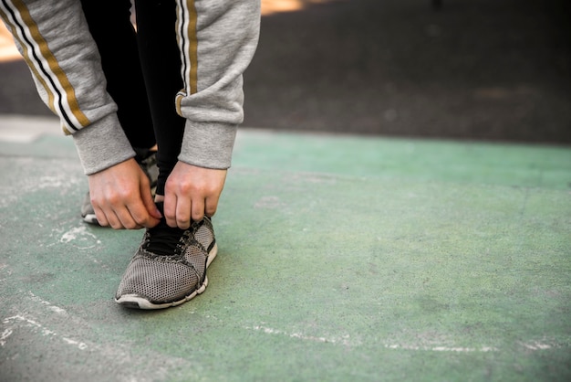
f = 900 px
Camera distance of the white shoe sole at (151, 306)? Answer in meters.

About 1.35 m from the camera.

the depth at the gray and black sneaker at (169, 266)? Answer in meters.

1.40 m, roughly.

